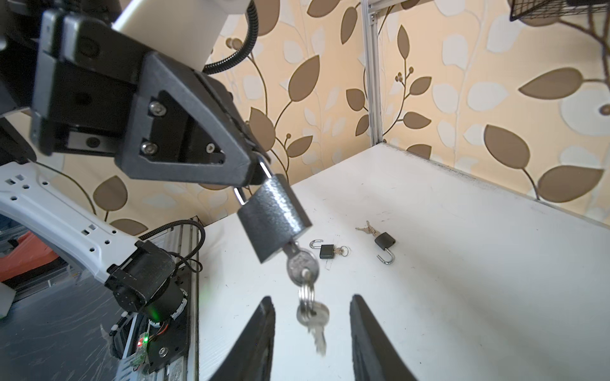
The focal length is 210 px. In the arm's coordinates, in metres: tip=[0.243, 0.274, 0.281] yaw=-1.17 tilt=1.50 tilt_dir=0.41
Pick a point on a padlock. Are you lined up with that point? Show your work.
Padlock: pixel (274, 217)
Going straight down, the gripper lands at: (310, 307)
Offset right in the image ≈ -0.011 m
Offset up in the image ≈ 0.023 m
Image right, in the arm's axes = (cos(yaw), sin(yaw)) = (cos(-1.17), sin(-1.17)) = (0.390, -0.921)
Image up, in the arm's axes = (-sin(yaw), cos(yaw)) = (0.921, 0.390)
Move = offset right · image right + offset up · image up = -0.011 · (0.390, -0.921) + 0.023 · (0.921, 0.390) = (0.017, 0.019) m
Target = tip + move = (0.243, 0.274) + (0.017, 0.019) = (0.260, 0.293) m
Length of the move = √(0.017² + 0.019²) = 0.025 m
Lined up (within 0.02 m)? 0.025 ≥ 0.02, so no
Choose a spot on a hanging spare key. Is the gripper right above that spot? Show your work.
Hanging spare key: pixel (315, 315)
Going straight down, the gripper lands at: (310, 307)
Offset right in the image ≈ 0.002 m
Offset up in the image ≈ -0.004 m
Image right, in the arm's axes = (cos(yaw), sin(yaw)) = (cos(-1.17), sin(-1.17)) = (0.390, -0.921)
Image up, in the arm's axes = (-sin(yaw), cos(yaw)) = (0.921, 0.390)
Move = offset right · image right + offset up · image up = 0.002 · (0.390, -0.921) + (-0.004) · (0.921, 0.390) = (-0.003, -0.003) m
Target = tip + move = (0.243, 0.274) + (-0.003, -0.003) = (0.240, 0.271) m
Length of the move = √((-0.003)² + (-0.003)²) = 0.004 m
Lined up (within 0.02 m)? 0.004 < 0.02, so yes
